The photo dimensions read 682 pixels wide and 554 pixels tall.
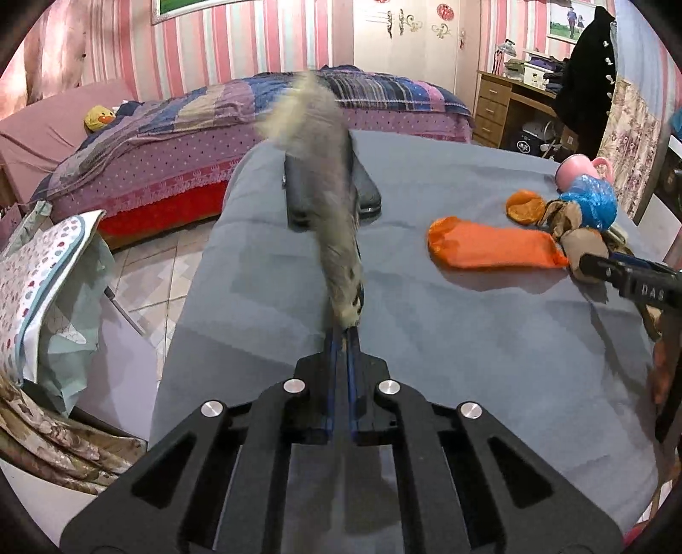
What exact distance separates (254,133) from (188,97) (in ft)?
3.170

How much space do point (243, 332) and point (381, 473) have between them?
10.9 centimetres

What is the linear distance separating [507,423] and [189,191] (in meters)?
1.128

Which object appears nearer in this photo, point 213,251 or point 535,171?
point 213,251

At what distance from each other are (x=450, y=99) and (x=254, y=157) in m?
1.146

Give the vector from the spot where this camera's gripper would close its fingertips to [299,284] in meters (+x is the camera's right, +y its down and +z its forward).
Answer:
(-0.027, -0.026, 0.043)

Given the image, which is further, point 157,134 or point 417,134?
point 417,134

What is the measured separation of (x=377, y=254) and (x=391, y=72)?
8.713 feet

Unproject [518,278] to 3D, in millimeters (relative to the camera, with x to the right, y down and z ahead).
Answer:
(141, 6, 176)

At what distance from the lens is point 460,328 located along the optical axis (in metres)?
0.148

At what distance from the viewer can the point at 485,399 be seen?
0.116 metres

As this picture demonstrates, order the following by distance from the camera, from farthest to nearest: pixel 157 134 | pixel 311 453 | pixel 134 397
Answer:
1. pixel 157 134
2. pixel 134 397
3. pixel 311 453

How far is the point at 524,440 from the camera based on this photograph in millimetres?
95

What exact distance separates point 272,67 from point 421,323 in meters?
3.013

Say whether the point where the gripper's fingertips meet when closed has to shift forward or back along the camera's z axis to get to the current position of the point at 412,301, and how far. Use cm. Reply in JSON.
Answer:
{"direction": "forward", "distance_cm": 3.2}

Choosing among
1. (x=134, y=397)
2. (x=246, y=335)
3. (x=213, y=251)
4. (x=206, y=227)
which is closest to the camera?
(x=246, y=335)

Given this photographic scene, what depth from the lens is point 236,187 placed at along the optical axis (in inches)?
10.86

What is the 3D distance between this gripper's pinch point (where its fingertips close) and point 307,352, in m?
0.023

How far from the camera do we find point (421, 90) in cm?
96.1

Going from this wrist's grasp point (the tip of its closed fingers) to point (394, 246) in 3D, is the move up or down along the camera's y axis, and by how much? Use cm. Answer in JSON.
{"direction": "up", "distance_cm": 5.3}

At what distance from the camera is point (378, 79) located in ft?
3.169

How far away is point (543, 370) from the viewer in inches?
4.79

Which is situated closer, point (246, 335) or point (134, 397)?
point (246, 335)

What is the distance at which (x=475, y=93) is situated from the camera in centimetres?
223.3

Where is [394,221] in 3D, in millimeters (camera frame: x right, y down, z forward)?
(46, -42, 221)

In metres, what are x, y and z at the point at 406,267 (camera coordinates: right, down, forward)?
(0.046, -0.002, 0.184)

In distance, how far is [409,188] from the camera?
262 mm
